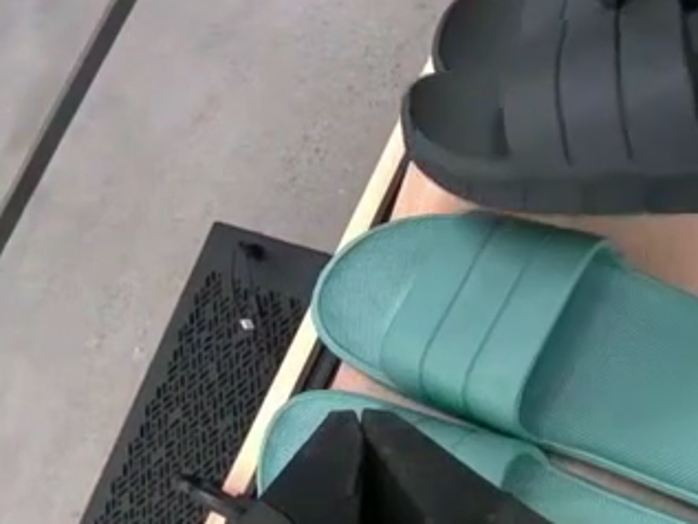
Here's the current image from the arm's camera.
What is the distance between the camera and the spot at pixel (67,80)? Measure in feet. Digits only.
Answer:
6.6
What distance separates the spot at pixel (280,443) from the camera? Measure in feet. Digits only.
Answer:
1.1
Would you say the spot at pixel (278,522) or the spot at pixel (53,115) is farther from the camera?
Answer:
spot at pixel (53,115)
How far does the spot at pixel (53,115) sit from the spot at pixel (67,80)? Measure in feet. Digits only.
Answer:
0.4
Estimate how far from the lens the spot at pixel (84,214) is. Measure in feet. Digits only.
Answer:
5.9
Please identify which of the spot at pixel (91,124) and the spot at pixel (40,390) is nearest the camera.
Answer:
spot at pixel (40,390)
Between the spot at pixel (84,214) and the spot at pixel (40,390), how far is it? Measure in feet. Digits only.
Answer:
1.5
